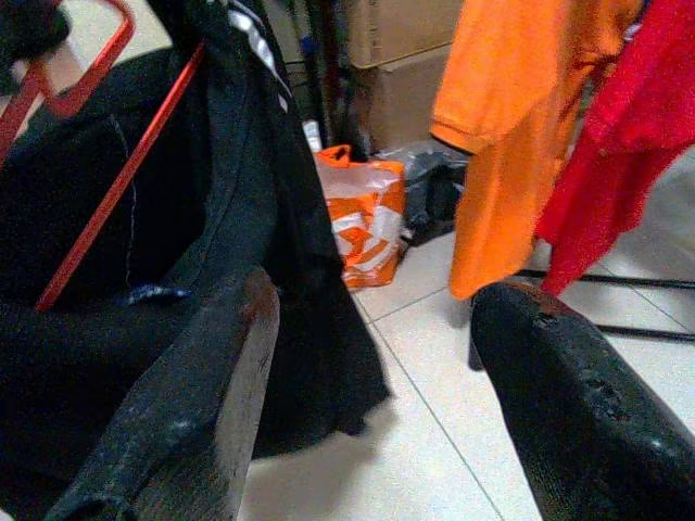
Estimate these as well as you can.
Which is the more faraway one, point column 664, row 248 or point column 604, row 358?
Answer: point column 664, row 248
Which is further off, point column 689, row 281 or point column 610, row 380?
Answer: point column 689, row 281
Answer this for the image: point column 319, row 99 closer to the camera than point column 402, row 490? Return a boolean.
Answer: false
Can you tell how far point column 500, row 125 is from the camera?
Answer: 56.2 cm
